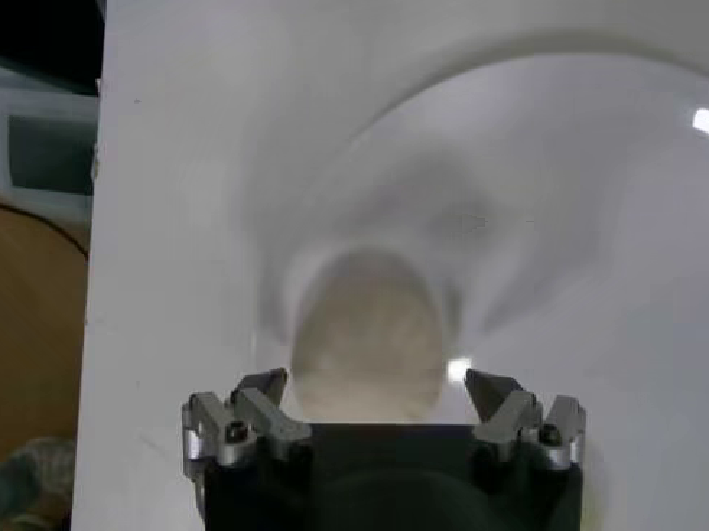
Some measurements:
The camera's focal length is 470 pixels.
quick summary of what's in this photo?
A dark gripper with two metallic fingers is over a blurry beige, bun-like item beside a shiny white plate on a white table.
How far into the scene is the baozi at x=368, y=335, counting from the camera? Use centimetres.
~26.0 cm
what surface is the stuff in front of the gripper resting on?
a white tabletop
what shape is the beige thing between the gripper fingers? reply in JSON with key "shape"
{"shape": "oval"}
The point at x=680, y=182 is how far from the camera? Use centimetres.
~23.6 cm
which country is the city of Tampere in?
Finland
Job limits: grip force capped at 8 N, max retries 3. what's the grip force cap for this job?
The grip force is capped at 8 N.
